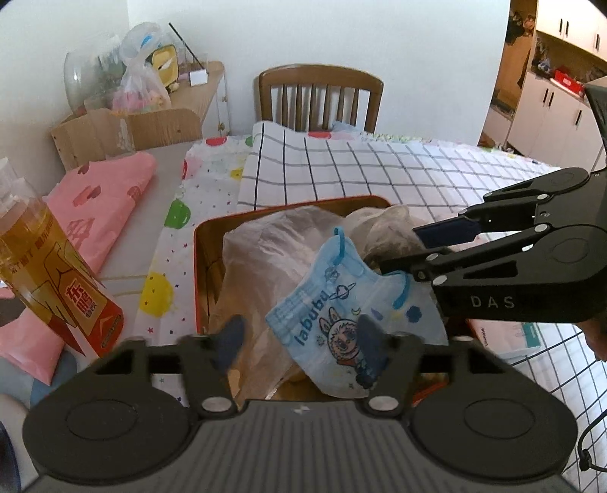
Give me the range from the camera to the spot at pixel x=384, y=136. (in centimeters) 50.7
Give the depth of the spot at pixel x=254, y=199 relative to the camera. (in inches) 13.7
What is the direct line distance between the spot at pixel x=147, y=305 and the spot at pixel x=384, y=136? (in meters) 0.494
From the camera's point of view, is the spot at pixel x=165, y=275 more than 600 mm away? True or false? false
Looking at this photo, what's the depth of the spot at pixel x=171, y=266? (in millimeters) 280
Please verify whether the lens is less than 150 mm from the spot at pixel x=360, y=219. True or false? false
